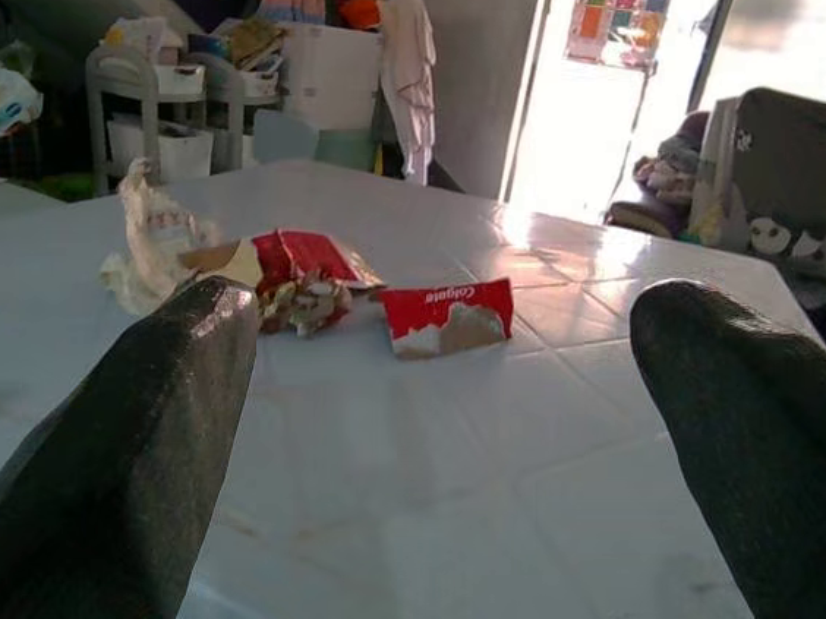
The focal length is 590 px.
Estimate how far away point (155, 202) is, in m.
0.52
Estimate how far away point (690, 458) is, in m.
0.09
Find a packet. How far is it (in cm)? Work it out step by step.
Location: (434, 322)
Edge pixels: (444, 287), (450, 353)
Apparent size = sqrt((450 - 444)**2 + (353 - 287)**2) = 66 px
True size ~ 5.0 cm
Depth = focal length * true size / apparent size = 590 * 5.0 / 66 = 44.7 cm
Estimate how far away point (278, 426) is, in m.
0.33
